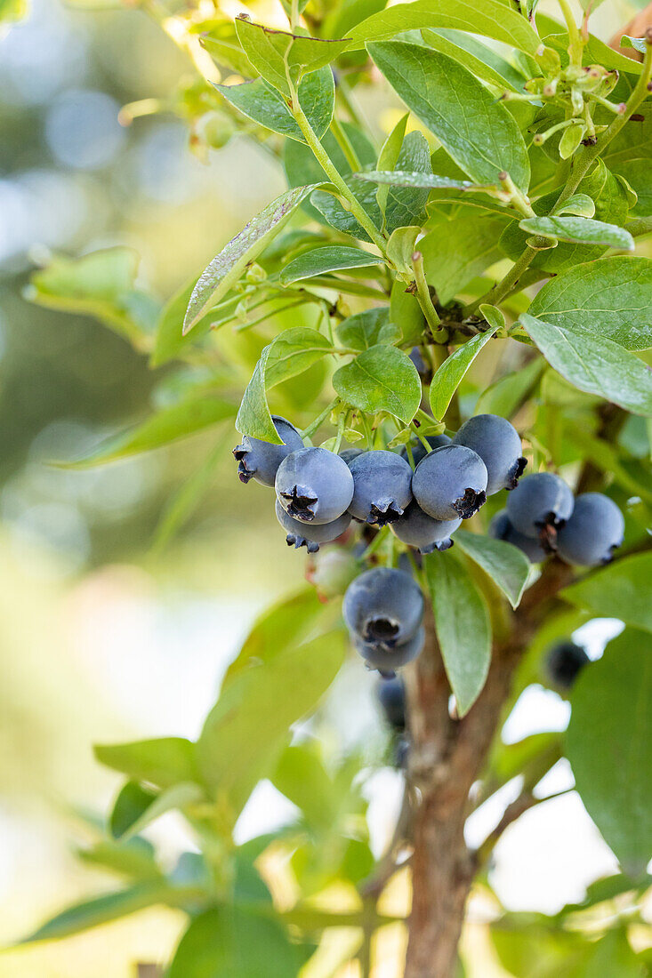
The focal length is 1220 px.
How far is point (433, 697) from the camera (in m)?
0.328
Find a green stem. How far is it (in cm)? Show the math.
Pixel: (334, 173)
Endpoints: (288, 79), (386, 257)
Size in the image = sqrt((386 - 288)^2 + (257 - 79)^2) = 203 px
Actual size ≈ 3.5 cm
Distance = focal length * actual size / size in the image = 1220 * 3.5 / 203 = 21.0 cm
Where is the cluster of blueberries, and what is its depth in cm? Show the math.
Pixel: (424, 515)
Endpoints: (242, 479), (621, 517)
Size in the image = sqrt((621 - 242)^2 + (517 - 479)^2) = 381 px
Actual size ≈ 7.1 cm
Distance = focal length * actual size / size in the image = 1220 * 7.1 / 381 = 22.7 cm
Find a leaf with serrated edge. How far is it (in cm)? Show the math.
Pixel: (459, 627)
Endpoints: (446, 553), (469, 709)
Size in the image = sqrt((469 - 446)^2 + (709 - 553)^2) = 158 px
Actual size ≈ 3.4 cm
Distance = focal length * actual size / size in the image = 1220 * 3.4 / 158 = 26.3 cm
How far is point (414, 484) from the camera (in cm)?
22.1
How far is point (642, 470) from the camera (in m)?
0.326
